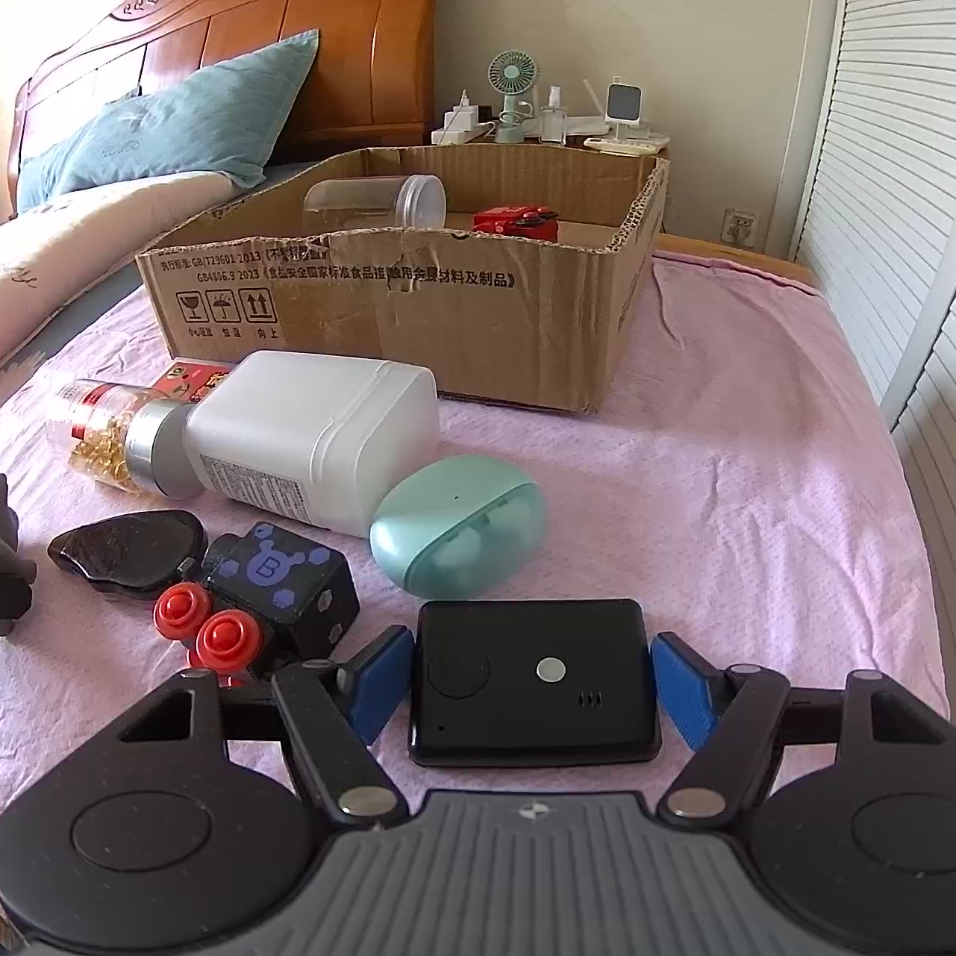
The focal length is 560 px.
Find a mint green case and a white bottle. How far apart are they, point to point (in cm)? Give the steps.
Mint green case: pixel (459, 523), depth ≈ 16.7 cm
White bottle: pixel (297, 436), depth ≈ 16.8 cm
Offset across the image ≈ 6.1 cm
Depth offset = 16.8 − 16.7 = 0.1 cm
Distance = √(offset across the image² + depth offset²) = √(6.1² + 0.1²) = 6.1 cm
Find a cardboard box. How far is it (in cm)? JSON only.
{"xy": [521, 322], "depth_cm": 20.2}
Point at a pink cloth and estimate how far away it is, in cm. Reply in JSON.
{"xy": [736, 493], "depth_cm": 20.8}
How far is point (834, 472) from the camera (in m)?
0.21
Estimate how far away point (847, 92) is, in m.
0.70
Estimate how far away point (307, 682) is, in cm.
8.6
